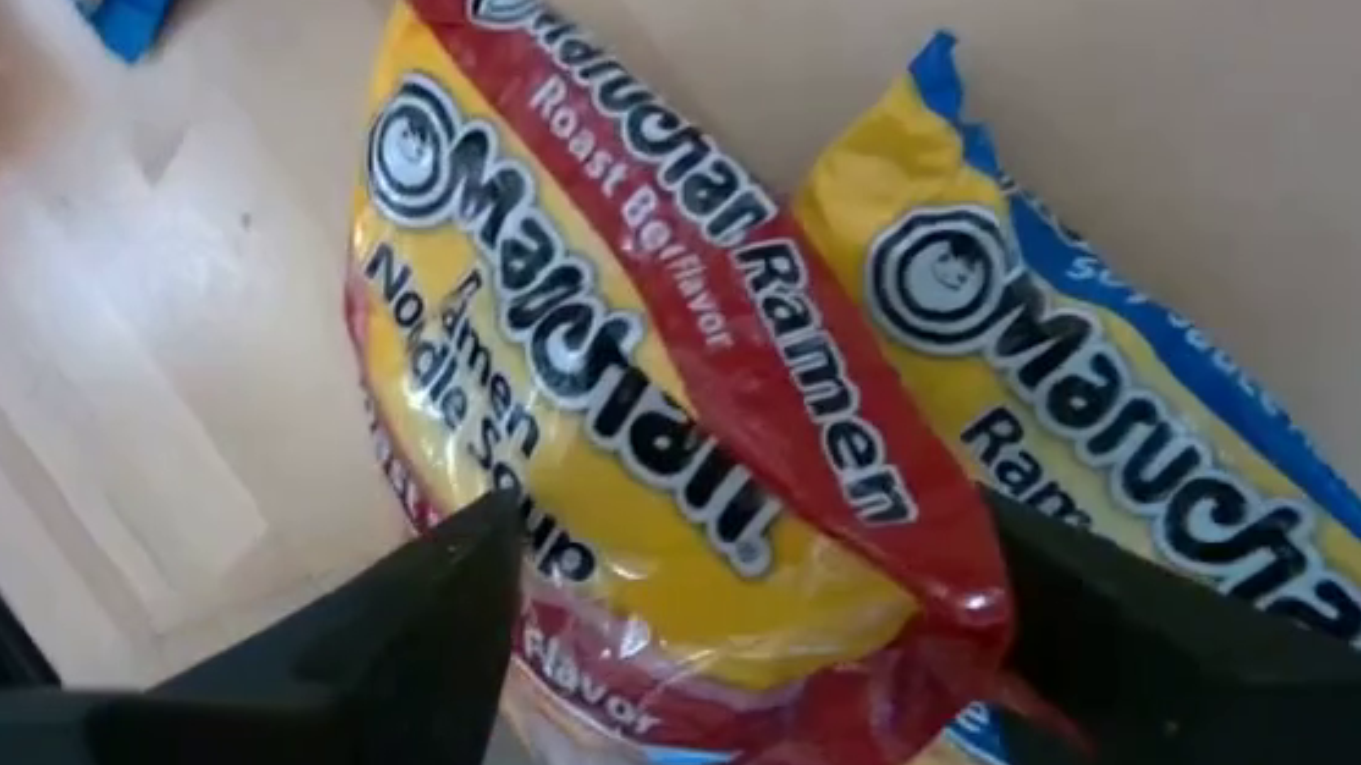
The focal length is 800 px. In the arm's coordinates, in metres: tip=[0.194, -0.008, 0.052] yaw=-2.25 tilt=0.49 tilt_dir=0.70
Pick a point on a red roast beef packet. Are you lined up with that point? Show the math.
Red roast beef packet: at (673, 494)
Where the gripper would land: (727, 533)
Gap right in the image ≈ -0.003 m
Gap up in the image ≈ 0.010 m
Image right, in the arm's axes = (cos(yaw), sin(yaw)) = (cos(-2.25), sin(-2.25)) = (-0.628, -0.778)
Image up, in the arm's axes = (-sin(yaw), cos(yaw)) = (0.778, -0.628)
Move = gap right * image right + gap up * image up = -0.003 * (-0.628, -0.778) + 0.010 * (0.778, -0.628) = (0.010, -0.004) m
Goal = tip + move = (0.194, -0.008) + (0.010, -0.004) = (0.204, -0.012) m
Distance to move = sqrt(0.010^2 + (-0.004)^2) = 0.011 m
Lined up (within 0.02 m)? 0.011 < 0.02, so yes
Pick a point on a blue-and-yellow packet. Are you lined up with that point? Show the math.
Blue-and-yellow packet: at (1088, 446)
Where the gripper would land: (727, 533)
Gap right in the image ≈ 0.043 m
Gap up in the image ≈ 0.010 m
Image right, in the arm's axes = (cos(yaw), sin(yaw)) = (cos(-2.25), sin(-2.25)) = (-0.628, -0.778)
Image up, in the arm's axes = (-sin(yaw), cos(yaw)) = (0.778, -0.628)
Move = gap right * image right + gap up * image up = 0.043 * (-0.628, -0.778) + 0.010 * (0.778, -0.628) = (-0.019, -0.040) m
Goal = tip + move = (0.194, -0.008) + (-0.019, -0.040) = (0.175, -0.048) m
Distance to move = sqrt((-0.019)^2 + (-0.040)^2) = 0.044 m
Lined up (within 0.02 m)? 0.044 >= 0.02, so no
